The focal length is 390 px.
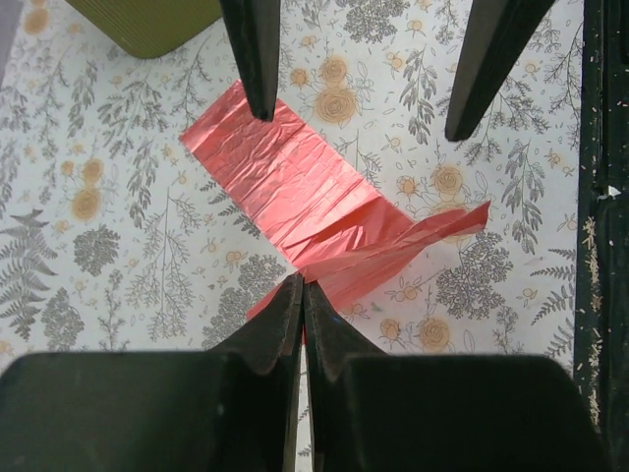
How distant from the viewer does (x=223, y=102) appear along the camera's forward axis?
1.412 feet

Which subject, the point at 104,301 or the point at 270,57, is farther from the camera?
the point at 104,301

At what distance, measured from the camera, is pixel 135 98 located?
469mm

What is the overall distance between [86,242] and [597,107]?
552 millimetres

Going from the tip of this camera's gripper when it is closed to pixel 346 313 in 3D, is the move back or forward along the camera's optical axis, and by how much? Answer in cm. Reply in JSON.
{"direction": "forward", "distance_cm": 22.1}

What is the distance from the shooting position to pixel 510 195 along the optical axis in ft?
1.176

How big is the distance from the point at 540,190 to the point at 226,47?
37.4 centimetres

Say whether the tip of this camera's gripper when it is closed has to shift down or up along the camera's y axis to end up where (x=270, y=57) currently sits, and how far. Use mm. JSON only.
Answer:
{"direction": "up", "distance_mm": 72}

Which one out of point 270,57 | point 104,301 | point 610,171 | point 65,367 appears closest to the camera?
point 65,367

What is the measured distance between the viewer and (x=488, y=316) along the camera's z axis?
34.4 centimetres

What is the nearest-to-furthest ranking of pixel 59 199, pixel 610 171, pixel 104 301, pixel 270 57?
pixel 270 57, pixel 610 171, pixel 104 301, pixel 59 199

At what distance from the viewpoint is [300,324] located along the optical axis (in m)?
0.103

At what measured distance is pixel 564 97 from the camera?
14.33 inches

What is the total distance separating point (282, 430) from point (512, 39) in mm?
96

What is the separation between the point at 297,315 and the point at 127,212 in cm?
39.9

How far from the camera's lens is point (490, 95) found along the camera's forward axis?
0.331 ft

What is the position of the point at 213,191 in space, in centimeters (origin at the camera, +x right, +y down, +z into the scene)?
(-10.2, -5.3, 42.4)

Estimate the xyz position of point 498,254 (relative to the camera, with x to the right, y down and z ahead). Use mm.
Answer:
(176, 13, 352)

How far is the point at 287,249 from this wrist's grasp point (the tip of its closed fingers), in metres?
0.245

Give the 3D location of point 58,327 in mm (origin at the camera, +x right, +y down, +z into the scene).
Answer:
(-283, 101, 435)

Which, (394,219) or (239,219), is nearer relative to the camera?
(394,219)

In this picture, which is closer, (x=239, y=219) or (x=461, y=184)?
(x=461, y=184)

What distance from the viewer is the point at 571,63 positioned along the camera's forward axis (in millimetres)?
368

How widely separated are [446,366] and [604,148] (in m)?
0.423

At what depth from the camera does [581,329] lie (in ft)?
1.083

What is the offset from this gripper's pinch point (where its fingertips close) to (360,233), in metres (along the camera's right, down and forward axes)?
(0.054, -0.024, 0.229)

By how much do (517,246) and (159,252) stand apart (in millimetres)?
363
